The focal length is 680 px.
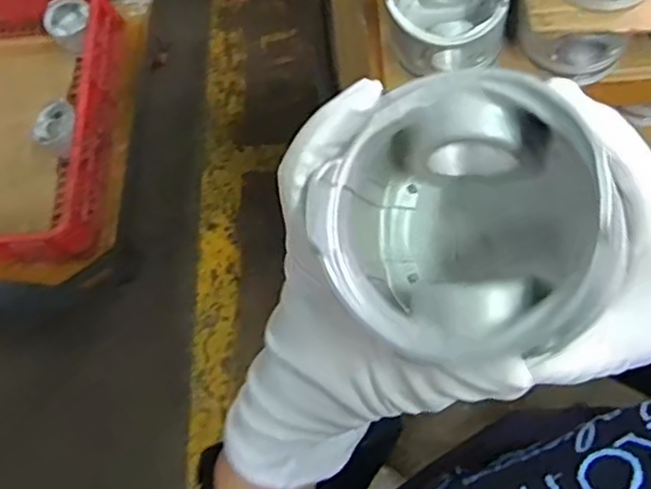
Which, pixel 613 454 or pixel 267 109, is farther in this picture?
pixel 267 109

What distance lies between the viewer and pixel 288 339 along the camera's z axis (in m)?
0.284

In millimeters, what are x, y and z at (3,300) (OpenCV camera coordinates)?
(-494, 82, 1135)

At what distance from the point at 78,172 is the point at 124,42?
35.3cm

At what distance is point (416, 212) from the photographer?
11.40 inches

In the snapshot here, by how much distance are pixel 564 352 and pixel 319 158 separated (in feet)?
0.438

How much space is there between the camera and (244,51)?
1707mm

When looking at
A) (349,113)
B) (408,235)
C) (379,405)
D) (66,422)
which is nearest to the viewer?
(349,113)

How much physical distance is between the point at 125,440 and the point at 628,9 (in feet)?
6.495

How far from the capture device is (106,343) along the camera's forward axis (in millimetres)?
2146

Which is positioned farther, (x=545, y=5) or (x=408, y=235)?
(x=545, y=5)

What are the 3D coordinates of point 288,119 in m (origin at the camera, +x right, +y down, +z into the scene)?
(-0.094, -0.327, 1.770)

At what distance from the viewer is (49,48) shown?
1.689 m

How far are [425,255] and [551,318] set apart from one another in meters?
0.080

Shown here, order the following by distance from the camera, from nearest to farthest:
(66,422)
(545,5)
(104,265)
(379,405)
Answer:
(379,405)
(545,5)
(104,265)
(66,422)

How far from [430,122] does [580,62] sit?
1.218 feet

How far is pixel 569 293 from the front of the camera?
0.212 metres

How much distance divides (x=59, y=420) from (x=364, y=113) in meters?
2.011

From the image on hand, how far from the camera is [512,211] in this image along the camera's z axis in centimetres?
27.9

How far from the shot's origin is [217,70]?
1.728m

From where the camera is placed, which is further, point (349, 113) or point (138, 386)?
point (138, 386)

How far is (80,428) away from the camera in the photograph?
205.3cm

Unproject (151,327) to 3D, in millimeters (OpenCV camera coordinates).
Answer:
(-522, 244, 2183)
